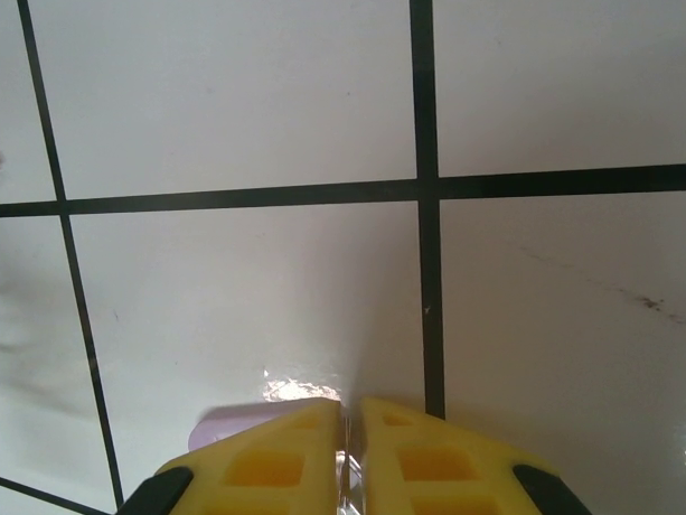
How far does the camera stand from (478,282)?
0.264 feet

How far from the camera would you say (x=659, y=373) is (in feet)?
0.24

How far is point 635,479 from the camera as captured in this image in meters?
0.08

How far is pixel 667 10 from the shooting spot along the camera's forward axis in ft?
0.20

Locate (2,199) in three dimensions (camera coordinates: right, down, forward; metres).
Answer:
(-0.100, -0.017, 0.128)

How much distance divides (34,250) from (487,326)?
12.6 centimetres

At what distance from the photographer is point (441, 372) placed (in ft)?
0.28

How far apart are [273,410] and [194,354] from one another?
25mm

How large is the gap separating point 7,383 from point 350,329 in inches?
5.16

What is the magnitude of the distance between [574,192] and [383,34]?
0.04 m

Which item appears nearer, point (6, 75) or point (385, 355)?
point (385, 355)

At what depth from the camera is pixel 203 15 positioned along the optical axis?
0.09m

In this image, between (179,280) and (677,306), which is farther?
(179,280)

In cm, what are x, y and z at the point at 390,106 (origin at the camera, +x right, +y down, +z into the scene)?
(0.8, -2.7, 8.0)

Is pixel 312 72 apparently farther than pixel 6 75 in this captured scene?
No

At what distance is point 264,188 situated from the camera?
9.3 centimetres

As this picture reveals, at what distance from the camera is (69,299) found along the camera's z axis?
0.13 metres
